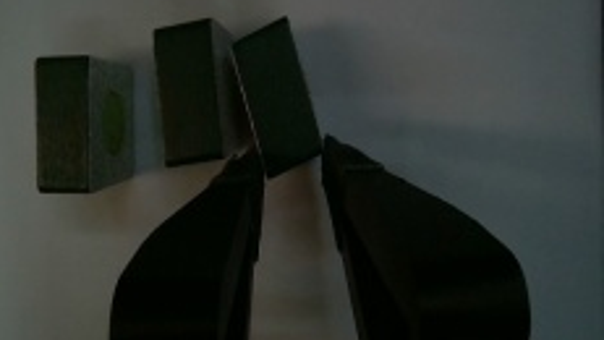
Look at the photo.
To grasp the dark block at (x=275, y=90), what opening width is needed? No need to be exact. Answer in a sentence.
The width across the dark block at (x=275, y=90) works out to 20 mm.
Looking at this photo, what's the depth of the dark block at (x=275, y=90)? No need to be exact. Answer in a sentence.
The depth of the dark block at (x=275, y=90) is 135 mm.
